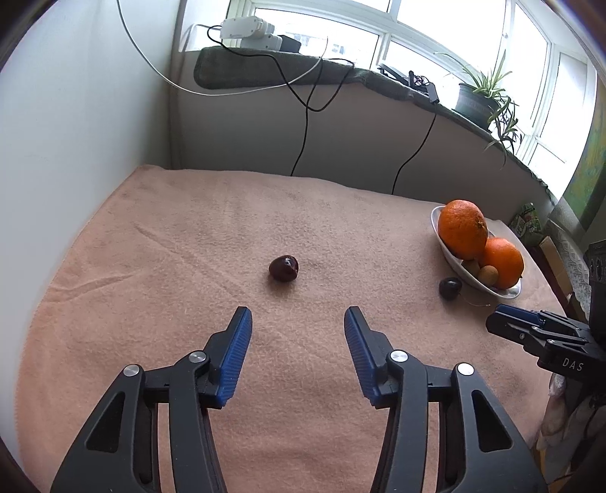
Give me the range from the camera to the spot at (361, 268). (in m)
0.223

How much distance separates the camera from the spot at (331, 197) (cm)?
30.5

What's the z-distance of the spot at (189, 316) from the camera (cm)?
15.0

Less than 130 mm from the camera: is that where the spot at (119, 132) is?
nope

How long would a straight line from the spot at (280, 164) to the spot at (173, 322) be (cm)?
38.0

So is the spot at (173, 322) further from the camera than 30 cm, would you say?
nope

